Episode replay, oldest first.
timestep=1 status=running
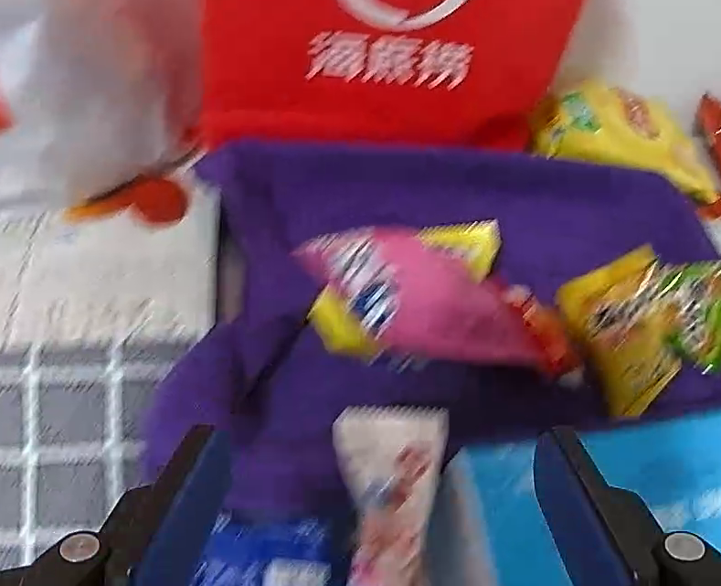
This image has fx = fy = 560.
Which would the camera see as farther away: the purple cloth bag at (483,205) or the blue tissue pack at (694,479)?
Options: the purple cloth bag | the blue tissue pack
the purple cloth bag
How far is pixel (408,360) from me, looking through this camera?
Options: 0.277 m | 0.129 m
0.277 m
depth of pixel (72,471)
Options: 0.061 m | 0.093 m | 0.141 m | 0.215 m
0.215 m
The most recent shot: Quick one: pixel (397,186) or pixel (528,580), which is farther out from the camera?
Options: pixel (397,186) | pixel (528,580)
pixel (397,186)
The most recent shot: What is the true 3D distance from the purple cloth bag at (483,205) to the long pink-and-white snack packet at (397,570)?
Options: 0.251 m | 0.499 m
0.251 m
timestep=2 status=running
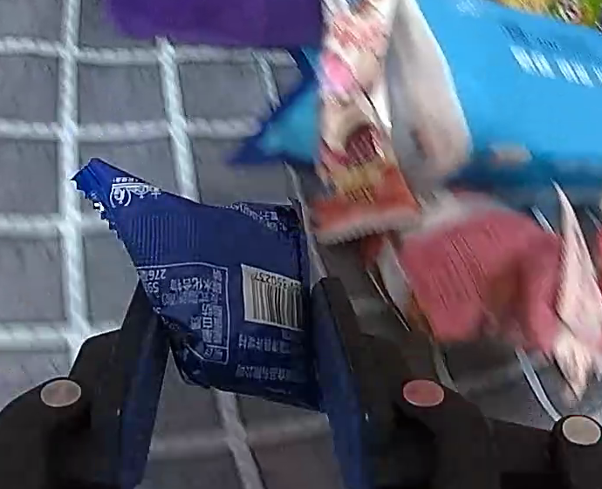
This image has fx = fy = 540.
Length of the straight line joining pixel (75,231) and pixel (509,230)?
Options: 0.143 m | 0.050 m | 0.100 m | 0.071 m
0.143 m
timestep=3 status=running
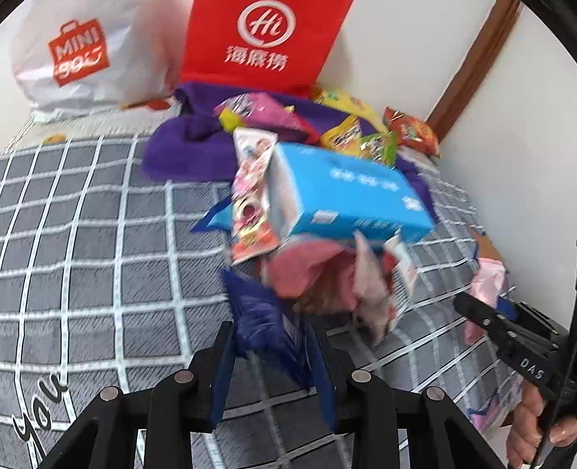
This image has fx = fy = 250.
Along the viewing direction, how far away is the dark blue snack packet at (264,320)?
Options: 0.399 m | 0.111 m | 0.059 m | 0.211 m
0.111 m
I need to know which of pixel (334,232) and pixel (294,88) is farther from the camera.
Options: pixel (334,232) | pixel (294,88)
pixel (294,88)
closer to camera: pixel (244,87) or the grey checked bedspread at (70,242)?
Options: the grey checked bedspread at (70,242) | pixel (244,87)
the grey checked bedspread at (70,242)
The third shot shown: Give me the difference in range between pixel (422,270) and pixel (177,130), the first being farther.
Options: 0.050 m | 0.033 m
0.050 m
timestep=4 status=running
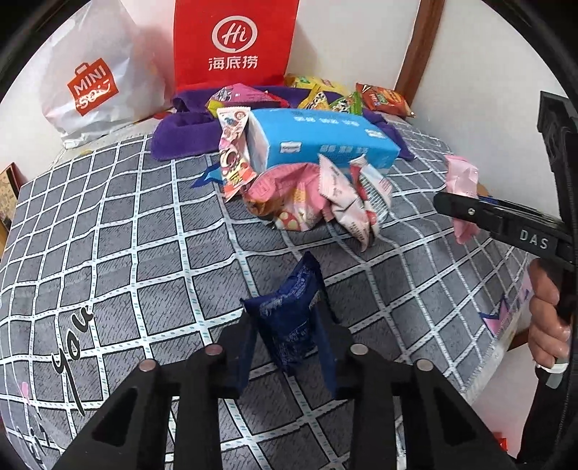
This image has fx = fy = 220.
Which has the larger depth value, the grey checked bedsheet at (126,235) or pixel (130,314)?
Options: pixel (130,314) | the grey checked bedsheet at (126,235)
the grey checked bedsheet at (126,235)
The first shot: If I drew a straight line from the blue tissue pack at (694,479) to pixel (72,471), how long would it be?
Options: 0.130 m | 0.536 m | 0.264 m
0.264 m
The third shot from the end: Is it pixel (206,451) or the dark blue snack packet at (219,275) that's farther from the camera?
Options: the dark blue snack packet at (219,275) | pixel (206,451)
pixel (206,451)
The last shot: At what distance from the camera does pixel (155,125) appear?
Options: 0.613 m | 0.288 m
0.288 m
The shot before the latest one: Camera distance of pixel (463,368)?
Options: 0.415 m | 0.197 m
0.197 m
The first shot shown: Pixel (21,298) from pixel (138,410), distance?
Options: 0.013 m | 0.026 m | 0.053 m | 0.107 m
0.107 m
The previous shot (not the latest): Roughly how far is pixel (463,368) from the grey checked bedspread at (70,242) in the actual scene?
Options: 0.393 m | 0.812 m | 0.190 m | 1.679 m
0.393 m
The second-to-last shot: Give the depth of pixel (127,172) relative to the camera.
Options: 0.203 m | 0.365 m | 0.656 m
0.203 m
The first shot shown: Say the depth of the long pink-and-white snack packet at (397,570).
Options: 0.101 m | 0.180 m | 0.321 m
0.180 m
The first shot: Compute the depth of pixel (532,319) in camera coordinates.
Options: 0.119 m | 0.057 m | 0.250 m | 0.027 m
0.250 m
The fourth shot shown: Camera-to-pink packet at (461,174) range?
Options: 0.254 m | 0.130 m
0.130 m
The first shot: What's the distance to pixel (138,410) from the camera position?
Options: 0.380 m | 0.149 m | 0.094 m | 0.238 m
0.238 m
